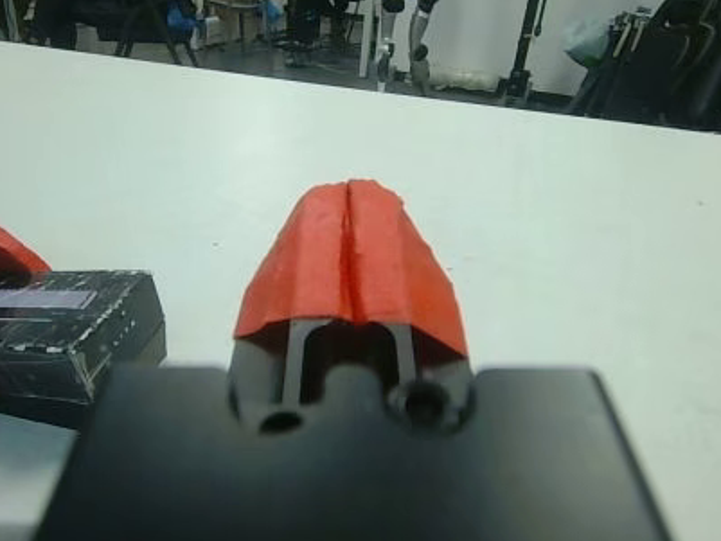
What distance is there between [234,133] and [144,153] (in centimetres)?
8.6

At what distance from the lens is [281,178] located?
1.348 feet

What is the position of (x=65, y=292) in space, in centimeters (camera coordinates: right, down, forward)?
(-11.4, 0.8, 20.5)

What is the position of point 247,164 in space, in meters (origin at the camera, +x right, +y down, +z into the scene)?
(-0.091, -0.086, 0.426)

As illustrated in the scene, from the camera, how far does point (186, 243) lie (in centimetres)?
32.1

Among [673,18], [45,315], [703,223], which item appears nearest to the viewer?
[45,315]

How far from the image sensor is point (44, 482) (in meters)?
0.185

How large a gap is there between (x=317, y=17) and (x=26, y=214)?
3.488 m

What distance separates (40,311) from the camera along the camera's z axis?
0.197 meters

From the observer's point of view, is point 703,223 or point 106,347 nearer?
point 106,347

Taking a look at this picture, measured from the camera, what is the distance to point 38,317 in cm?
19.4

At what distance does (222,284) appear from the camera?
290 millimetres

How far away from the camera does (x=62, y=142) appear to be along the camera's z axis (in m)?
0.430

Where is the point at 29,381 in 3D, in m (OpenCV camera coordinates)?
(-0.120, 0.040, 0.192)

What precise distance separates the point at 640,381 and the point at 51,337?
25.2 centimetres

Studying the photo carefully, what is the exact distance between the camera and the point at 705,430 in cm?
23.7

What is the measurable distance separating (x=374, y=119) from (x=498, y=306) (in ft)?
1.028

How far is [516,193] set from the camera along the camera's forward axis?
426 mm

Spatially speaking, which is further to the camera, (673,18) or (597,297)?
(673,18)

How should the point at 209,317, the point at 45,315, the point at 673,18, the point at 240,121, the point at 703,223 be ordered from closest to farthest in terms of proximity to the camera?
1. the point at 45,315
2. the point at 209,317
3. the point at 703,223
4. the point at 240,121
5. the point at 673,18

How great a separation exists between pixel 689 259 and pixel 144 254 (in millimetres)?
348

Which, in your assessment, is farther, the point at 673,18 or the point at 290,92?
the point at 673,18

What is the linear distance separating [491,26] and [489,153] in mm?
2947
